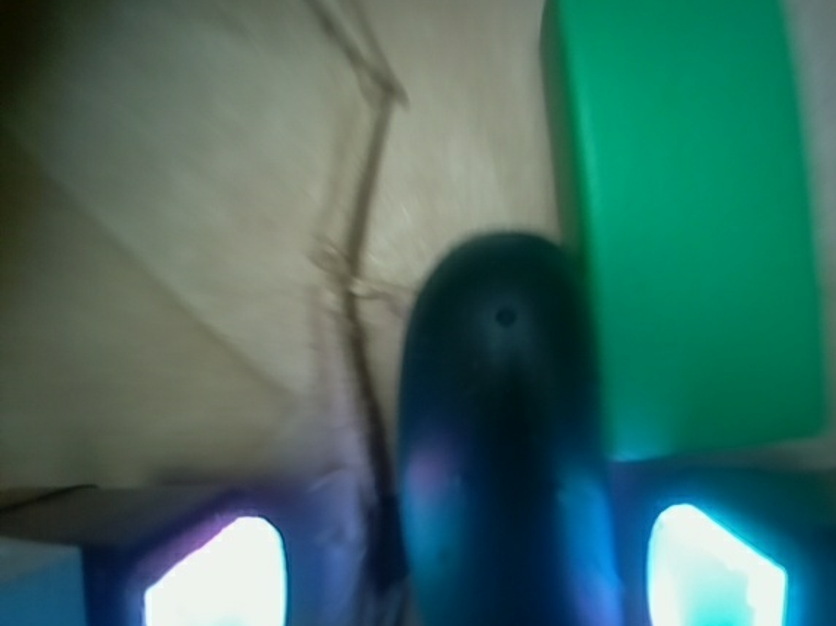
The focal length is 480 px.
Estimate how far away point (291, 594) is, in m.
0.076
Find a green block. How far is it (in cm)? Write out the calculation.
Position in the image: (679, 142)
Opposite edges: (563, 230), (809, 201)
Size in pixels = √((809 - 563)² + (230 - 201)²) = 248 px
Actual size ≈ 2.9 cm
Distance from the camera = focal length × actual size / size in pixels = 480 × 2.9 / 248 = 5.6 cm
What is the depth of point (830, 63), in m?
0.061
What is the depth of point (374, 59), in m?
0.068
